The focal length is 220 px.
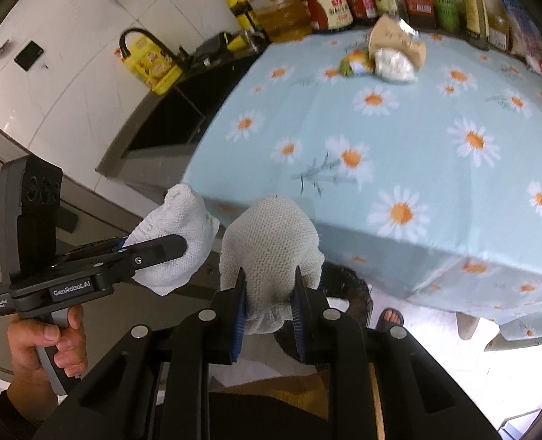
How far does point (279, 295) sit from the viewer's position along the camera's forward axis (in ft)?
0.324

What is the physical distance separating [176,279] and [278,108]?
25.9 cm

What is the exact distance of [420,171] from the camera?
0.170 metres

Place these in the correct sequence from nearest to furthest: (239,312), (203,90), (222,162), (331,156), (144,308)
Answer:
(239,312) < (331,156) < (222,162) < (203,90) < (144,308)

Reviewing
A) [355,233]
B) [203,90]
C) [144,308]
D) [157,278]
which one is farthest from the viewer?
[144,308]

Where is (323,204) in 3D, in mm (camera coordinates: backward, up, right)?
(-204, 14, 49)

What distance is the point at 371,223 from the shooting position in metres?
0.176

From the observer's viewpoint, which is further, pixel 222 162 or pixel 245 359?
pixel 245 359

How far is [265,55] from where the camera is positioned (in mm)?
396

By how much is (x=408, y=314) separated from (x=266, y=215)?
1008 mm

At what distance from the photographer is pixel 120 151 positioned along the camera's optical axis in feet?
1.869

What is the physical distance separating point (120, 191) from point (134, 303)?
47.6 centimetres

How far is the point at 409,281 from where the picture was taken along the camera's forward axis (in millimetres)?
280

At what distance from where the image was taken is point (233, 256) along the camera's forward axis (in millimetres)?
111

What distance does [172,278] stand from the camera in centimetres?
16.5

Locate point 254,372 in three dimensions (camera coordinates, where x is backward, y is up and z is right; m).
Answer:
(-0.957, -0.802, -0.083)

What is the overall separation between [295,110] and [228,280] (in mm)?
247

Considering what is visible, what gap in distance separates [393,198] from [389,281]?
0.786ft

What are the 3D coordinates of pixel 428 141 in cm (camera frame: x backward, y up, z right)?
(-17.5, 8.1, 16.2)

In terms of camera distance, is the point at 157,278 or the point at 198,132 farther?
the point at 198,132

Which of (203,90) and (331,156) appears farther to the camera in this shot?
(203,90)

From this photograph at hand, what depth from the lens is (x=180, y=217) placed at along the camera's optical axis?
0.149 meters

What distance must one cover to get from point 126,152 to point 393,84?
684 mm
